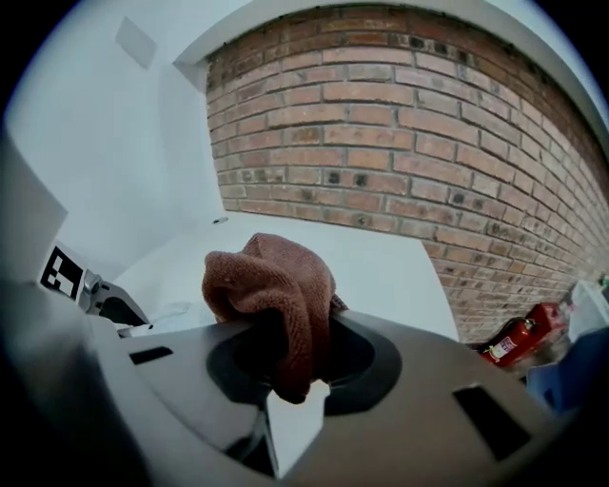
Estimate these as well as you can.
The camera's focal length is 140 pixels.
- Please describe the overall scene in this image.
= A wide-angle view from a gripper shows a crumpled, soft-looking fabric item held above a white surface. A brick wall rises behind it, with a plain white wall to the left. Red and blue objects are visible at the lower right, and a black-and-white square marker appears at the left.
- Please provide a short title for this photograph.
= Gripper Holding a Cloth
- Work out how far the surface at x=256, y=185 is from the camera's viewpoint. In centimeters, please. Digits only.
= 51.1
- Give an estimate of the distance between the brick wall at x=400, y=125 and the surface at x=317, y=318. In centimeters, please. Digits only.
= 45.1
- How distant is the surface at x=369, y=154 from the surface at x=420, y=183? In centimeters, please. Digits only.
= 16.0
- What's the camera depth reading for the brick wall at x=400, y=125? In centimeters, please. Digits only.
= 27.0
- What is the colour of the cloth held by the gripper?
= Brown
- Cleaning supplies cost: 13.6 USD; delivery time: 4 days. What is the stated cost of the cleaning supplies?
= The stated cost of the cleaning supplies is 13.6 USD.
